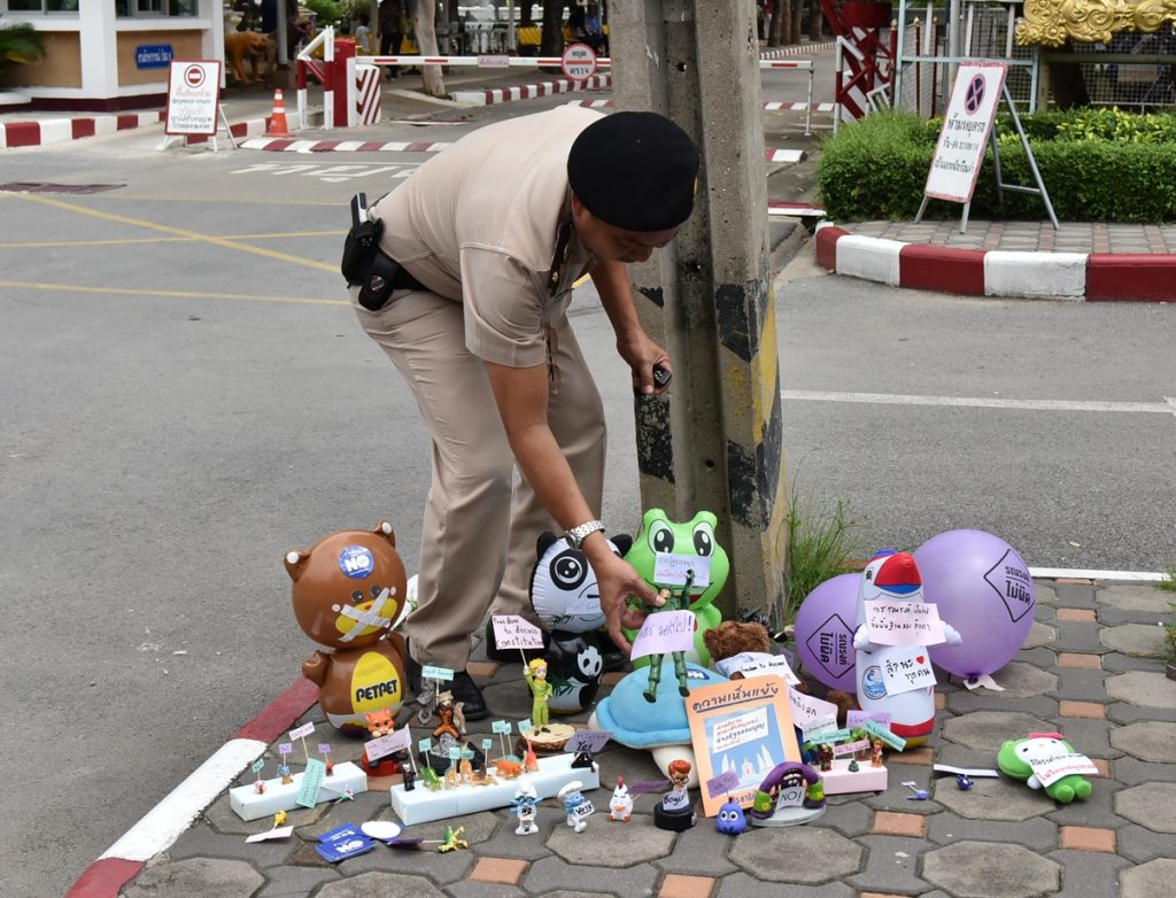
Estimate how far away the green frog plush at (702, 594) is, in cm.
369.7
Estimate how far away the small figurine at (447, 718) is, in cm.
362.1
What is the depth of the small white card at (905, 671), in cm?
361.1
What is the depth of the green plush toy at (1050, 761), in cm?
343.4
